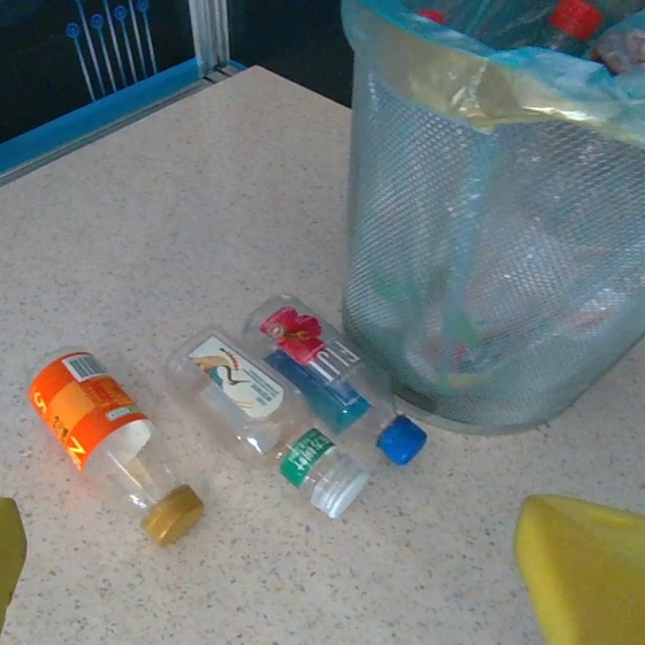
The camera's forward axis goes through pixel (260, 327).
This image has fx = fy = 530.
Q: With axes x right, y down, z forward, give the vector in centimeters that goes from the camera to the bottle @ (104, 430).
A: (-10.4, 6.9, 35.1)
